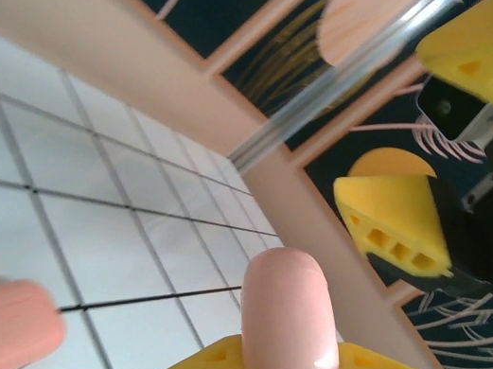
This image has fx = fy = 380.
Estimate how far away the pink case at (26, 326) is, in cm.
19.9
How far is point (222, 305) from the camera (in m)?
0.398
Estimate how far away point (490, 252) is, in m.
0.178
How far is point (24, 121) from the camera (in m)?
0.313
